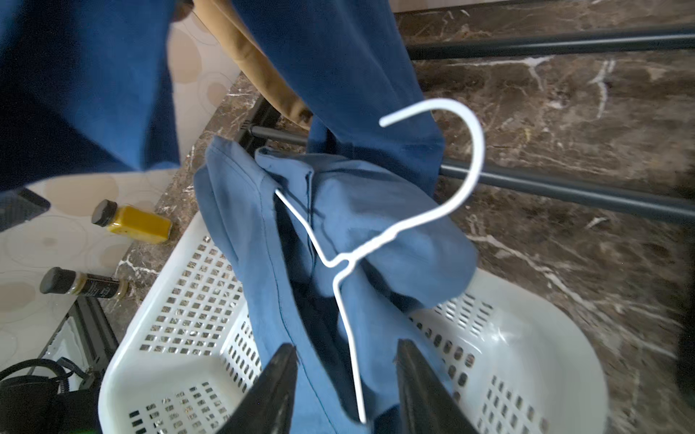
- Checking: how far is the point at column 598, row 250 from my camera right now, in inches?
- 8.1 in.
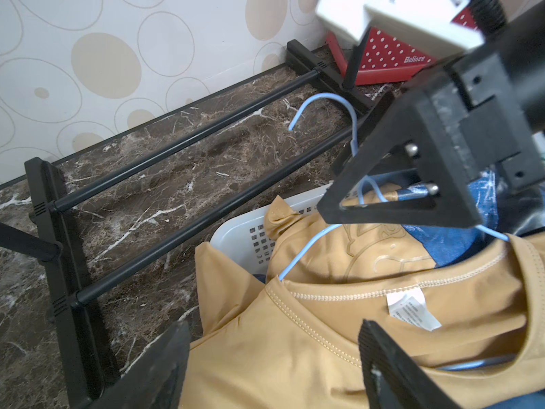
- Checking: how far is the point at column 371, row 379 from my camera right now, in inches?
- 3.3 in.
